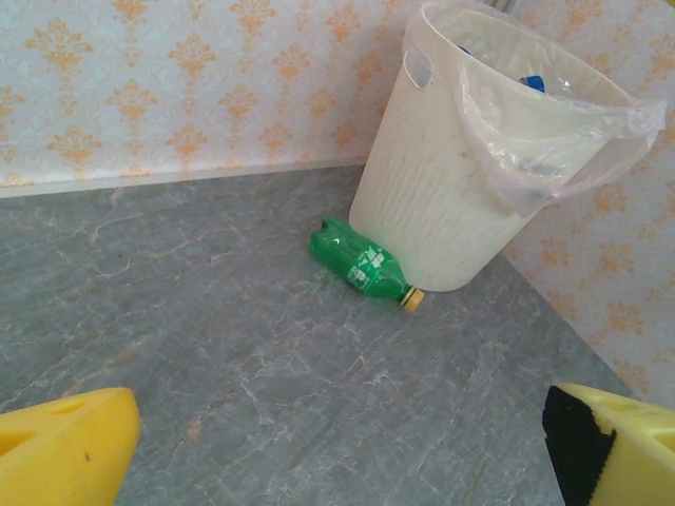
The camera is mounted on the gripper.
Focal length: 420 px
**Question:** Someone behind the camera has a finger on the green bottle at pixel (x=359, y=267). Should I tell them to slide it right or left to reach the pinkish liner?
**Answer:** right

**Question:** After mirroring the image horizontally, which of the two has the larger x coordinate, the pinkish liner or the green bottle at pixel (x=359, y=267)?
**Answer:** the green bottle

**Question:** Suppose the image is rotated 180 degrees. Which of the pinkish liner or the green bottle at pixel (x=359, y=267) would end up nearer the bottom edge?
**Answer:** the pinkish liner

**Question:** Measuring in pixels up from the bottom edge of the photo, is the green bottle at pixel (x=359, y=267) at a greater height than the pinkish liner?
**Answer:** no

